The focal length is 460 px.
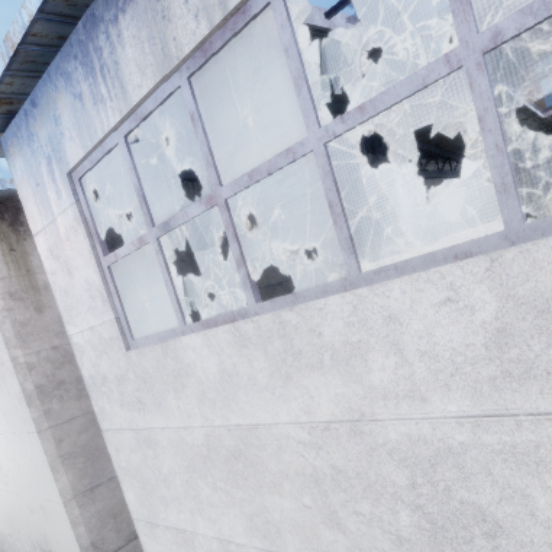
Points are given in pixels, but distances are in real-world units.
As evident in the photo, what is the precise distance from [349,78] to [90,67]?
5596 mm

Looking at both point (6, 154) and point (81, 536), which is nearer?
point (6, 154)

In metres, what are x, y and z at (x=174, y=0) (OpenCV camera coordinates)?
(-0.74, -2.05, 3.93)

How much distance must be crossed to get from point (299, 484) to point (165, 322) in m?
4.08

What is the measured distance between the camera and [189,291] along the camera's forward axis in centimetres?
778

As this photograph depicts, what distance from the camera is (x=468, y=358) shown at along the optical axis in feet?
8.78

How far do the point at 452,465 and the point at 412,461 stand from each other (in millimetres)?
302

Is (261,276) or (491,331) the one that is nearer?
(491,331)

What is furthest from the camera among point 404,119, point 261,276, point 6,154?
point 404,119

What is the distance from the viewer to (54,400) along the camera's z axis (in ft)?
28.2

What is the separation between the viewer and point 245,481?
4.41m

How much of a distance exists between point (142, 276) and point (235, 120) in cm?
369

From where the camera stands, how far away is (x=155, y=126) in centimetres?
799

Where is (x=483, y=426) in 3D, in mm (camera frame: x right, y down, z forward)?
(1283, 934, 2666)

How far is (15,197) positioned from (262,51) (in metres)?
5.34

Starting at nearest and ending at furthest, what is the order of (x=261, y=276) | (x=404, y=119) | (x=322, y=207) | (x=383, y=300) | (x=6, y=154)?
(x=383, y=300)
(x=6, y=154)
(x=261, y=276)
(x=322, y=207)
(x=404, y=119)

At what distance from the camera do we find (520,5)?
8508 millimetres

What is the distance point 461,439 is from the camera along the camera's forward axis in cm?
278

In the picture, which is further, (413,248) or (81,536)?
(413,248)

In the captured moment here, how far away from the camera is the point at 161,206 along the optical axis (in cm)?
785

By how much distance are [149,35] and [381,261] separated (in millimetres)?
8872

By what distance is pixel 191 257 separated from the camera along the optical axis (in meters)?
8.00

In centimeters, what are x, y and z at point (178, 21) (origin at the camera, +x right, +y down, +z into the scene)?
(-72, -191, 393)
